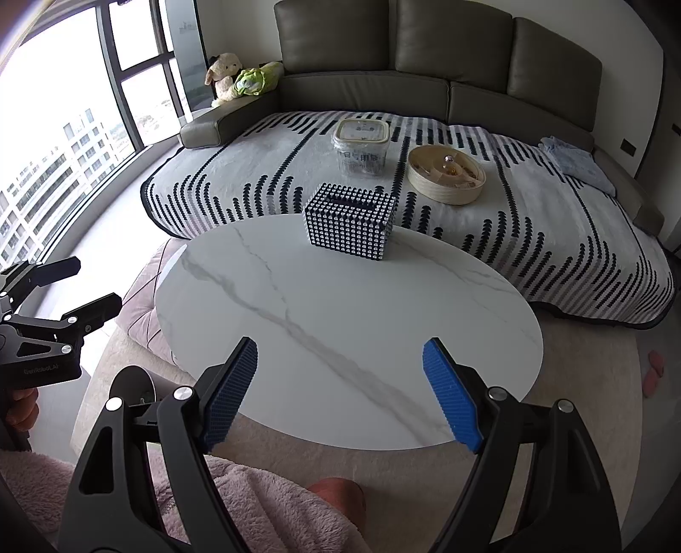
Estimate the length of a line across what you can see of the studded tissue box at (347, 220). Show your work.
Real size ≈ 15.3 cm
Opposite edges: (340, 251), (355, 187)
Apparent size = √((355 - 340)² + (251 - 187)²) = 66 px
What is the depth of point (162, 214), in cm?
99.9
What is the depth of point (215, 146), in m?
0.988
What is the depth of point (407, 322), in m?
0.499
